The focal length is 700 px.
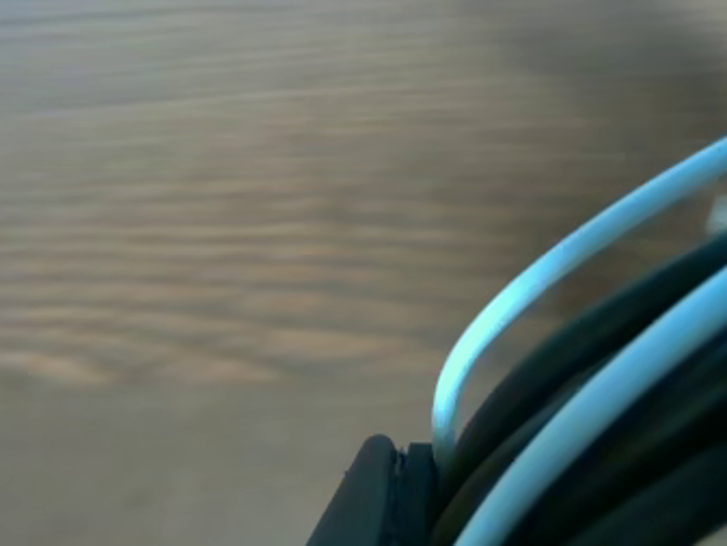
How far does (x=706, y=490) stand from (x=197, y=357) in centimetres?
26.6

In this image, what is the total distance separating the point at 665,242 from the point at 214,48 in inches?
9.50

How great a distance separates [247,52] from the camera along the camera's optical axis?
358 millimetres

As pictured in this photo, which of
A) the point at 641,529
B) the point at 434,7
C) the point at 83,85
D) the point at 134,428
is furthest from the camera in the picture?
the point at 83,85

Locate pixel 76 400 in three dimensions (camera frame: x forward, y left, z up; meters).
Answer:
(0.316, 0.120, -0.053)

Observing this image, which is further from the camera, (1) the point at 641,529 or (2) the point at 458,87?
(2) the point at 458,87

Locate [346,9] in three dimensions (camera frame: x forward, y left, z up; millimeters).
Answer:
(352, 8, 134)

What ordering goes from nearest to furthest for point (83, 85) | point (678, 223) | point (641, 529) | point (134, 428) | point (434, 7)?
point (641, 529) → point (678, 223) → point (134, 428) → point (434, 7) → point (83, 85)

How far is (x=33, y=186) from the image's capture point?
14.25 inches

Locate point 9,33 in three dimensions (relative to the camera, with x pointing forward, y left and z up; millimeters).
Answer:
(404, 194, 133)

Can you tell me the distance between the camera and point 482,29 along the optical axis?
0.33 m

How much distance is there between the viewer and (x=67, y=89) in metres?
0.38

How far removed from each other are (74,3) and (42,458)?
0.24 metres

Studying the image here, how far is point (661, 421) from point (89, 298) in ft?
1.01

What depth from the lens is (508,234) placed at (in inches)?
11.42

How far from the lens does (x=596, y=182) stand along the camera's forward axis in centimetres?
28.7

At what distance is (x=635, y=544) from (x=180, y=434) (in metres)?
0.26

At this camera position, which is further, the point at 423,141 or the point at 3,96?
the point at 3,96

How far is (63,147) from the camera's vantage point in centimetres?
36.6

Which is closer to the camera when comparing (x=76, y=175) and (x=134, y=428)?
(x=134, y=428)

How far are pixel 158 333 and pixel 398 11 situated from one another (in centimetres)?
18.9

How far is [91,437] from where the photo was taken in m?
0.31

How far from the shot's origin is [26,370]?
1.073ft
